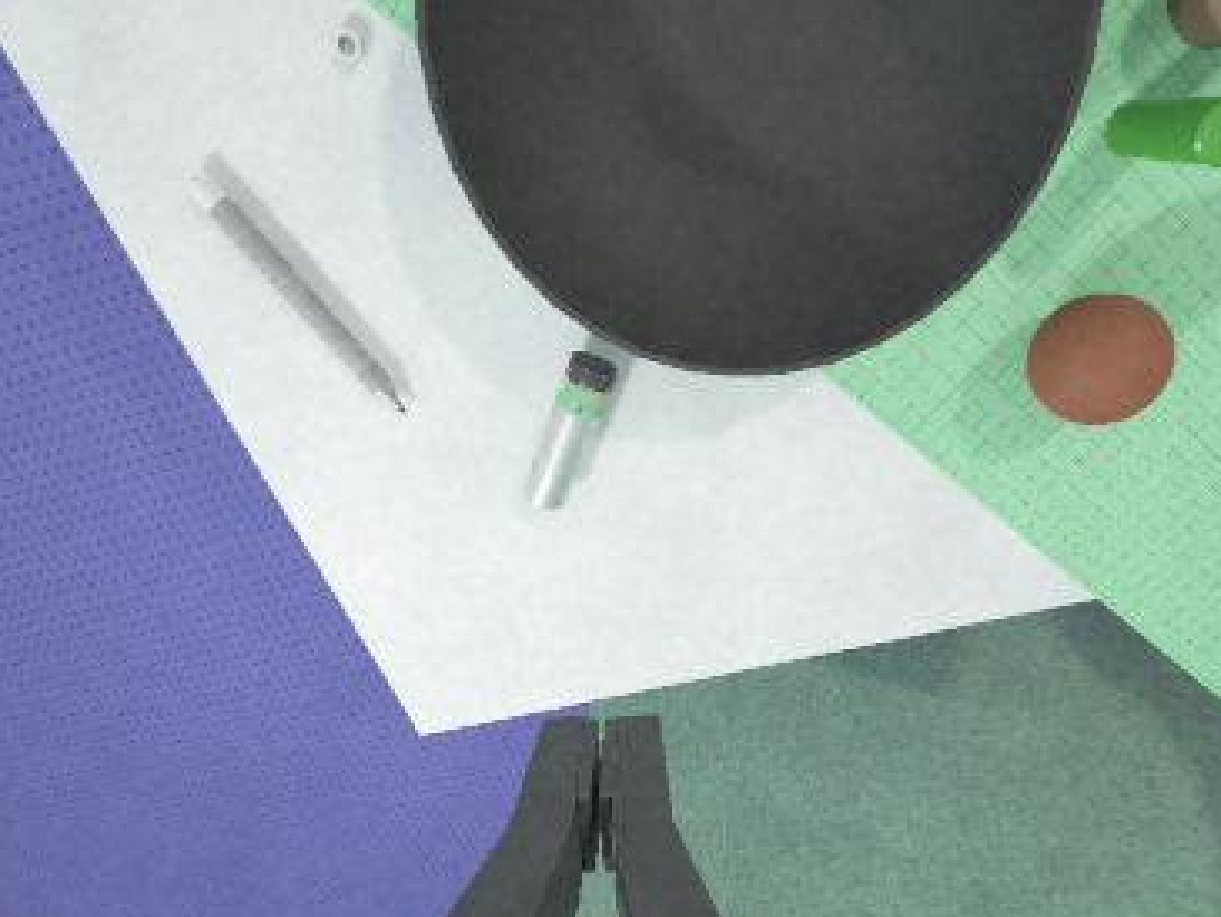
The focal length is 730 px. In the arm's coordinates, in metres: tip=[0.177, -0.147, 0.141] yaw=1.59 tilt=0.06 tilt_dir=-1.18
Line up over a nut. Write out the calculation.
Nut: at (342, 51)
Going straight down, the gripper lands at: (662, 360)
Offset right in the image ≈ -0.113 m
Offset up in the image ≈ 0.113 m
Image right, in the arm's axes = (cos(yaw), sin(yaw)) = (cos(1.59), sin(1.59)) = (-0.019, 1.000)
Image up, in the arm's axes = (-sin(yaw), cos(yaw)) = (-1.000, -0.019)
Move = offset right · image right + offset up · image up = -0.113 · (-0.019, 1.000) + 0.113 · (-1.000, -0.019) = (-0.111, -0.115) m
Goal = tip + move = (0.177, -0.147) + (-0.111, -0.115) = (0.066, -0.262) m
Length of the move = √((-0.111)² + (-0.115)²) = 0.160 m
Lined up already (within 0.02 m)? 0.160 ≥ 0.02, so no
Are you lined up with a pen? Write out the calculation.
Pen: at (292, 286)
Going straight down, the gripper lands at: (662, 360)
Offset right in the image ≈ -0.148 m
Offset up in the image ≈ 0.032 m
Image right, in the arm's axes = (cos(yaw), sin(yaw)) = (cos(1.59), sin(1.59)) = (-0.019, 1.000)
Image up, in the arm's axes = (-sin(yaw), cos(yaw)) = (-1.000, -0.019)
Move = offset right · image right + offset up · image up = -0.148 · (-0.019, 1.000) + 0.032 · (-1.000, -0.019) = (-0.029, -0.149) m
Goal = tip + move = (0.177, -0.147) + (-0.029, -0.149) = (0.148, -0.296) m
Length of the move = √((-0.029)² + (-0.149)²) = 0.152 m
Lined up (within 0.02 m)? 0.152 ≥ 0.02, so no
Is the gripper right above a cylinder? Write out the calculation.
Cylinder: at (1185, 128)
Going straight down, the gripper lands at: (662, 360)
Offset right in the image ≈ 0.167 m
Offset up in the image ≈ 0.091 m
Image right, in the arm's axes = (cos(yaw), sin(yaw)) = (cos(1.59), sin(1.59)) = (-0.019, 1.000)
Image up, in the arm's axes = (-sin(yaw), cos(yaw)) = (-1.000, -0.019)
Move = offset right · image right + offset up · image up = 0.167 · (-0.019, 1.000) + 0.091 · (-1.000, -0.019) = (-0.094, 0.165) m
Goal = tip + move = (0.177, -0.147) + (-0.094, 0.165) = (0.083, 0.018) m
Length of the move = √((-0.094)² + 0.165²) = 0.190 m
Lined up (within 0.02 m)? 0.190 ≥ 0.02, so no
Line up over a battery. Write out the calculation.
Battery: at (570, 430)
Going straight down, the gripper lands at: (662, 360)
Offset right in the image ≈ -0.038 m
Offset up in the image ≈ -0.025 m
Image right, in the arm's axes = (cos(yaw), sin(yaw)) = (cos(1.59), sin(1.59)) = (-0.019, 1.000)
Image up, in the arm's axes = (-sin(yaw), cos(yaw)) = (-1.000, -0.019)
Move = offset right · image right + offset up · image up = -0.038 · (-0.019, 1.000) + (-0.025) · (-1.000, -0.019) = (0.026, -0.038) m
Goal = tip + move = (0.177, -0.147) + (0.026, -0.038) = (0.203, -0.185) m
Length of the move = √(0.026² + (-0.038)²) = 0.046 m
Lined up already (within 0.02 m)? 0.046 ≥ 0.02, so no
